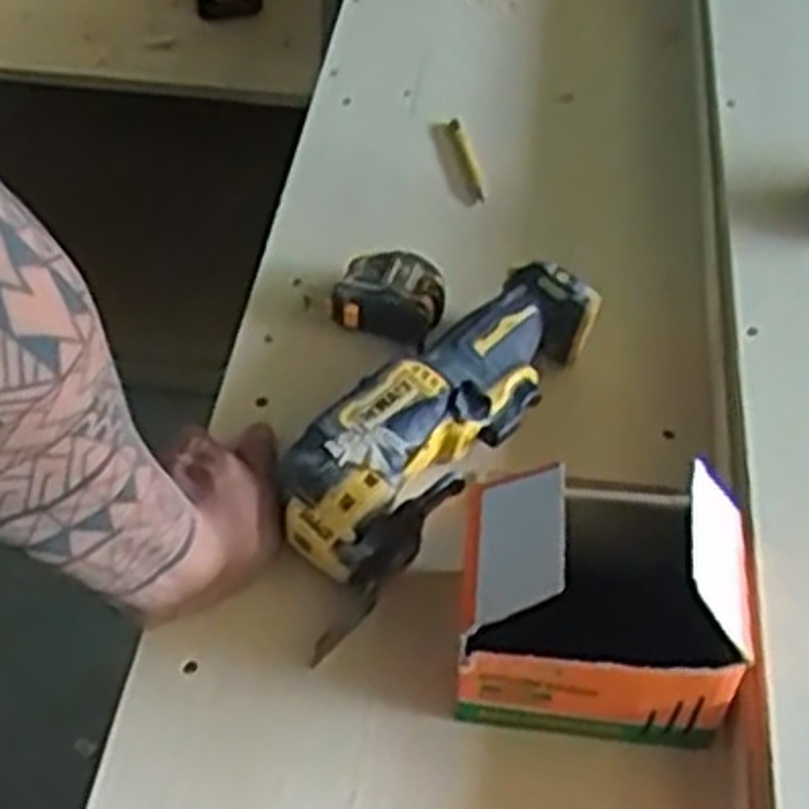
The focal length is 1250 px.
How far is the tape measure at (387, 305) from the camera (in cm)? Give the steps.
Edge pixels: (330, 298), (445, 297)
Real size: about 7.5 cm
Size in pixels = sqrt((445 - 330)^2 + (298 - 297)^2) = 115 px
Depth = focal length * real size / size in pixels = 1250 * 7.5 / 115 = 81.5 cm
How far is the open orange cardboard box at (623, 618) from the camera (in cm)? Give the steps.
Edge pixels: (459, 604), (750, 604)
Real size: about 14.2 cm
Size in pixels = 750 - 459 = 291 px
Depth = focal length * real size / size in pixels = 1250 * 14.2 / 291 = 61.0 cm
